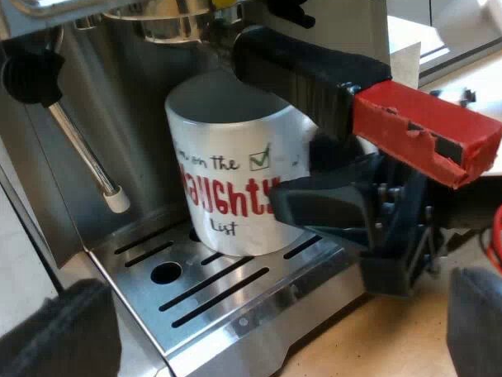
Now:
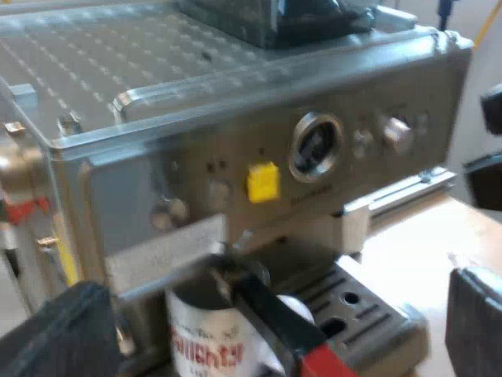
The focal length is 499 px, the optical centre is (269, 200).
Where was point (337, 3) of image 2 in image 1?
out of view
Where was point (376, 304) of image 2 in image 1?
hidden
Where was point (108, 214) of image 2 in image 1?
out of view
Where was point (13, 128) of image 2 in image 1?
out of view
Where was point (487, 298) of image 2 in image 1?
on the gripper
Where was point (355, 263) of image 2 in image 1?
hidden
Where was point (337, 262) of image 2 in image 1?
hidden
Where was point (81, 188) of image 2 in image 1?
out of view
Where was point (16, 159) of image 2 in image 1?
out of view
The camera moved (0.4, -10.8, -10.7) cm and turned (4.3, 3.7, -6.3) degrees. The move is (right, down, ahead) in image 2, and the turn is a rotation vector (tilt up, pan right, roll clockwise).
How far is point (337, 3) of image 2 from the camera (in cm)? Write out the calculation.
Match in image 1: out of view, so can't triangulate
Depth ≈ 35.5 cm
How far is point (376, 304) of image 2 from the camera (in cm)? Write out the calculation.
Match in image 1: hidden, so can't triangulate
Depth ≈ 51.7 cm
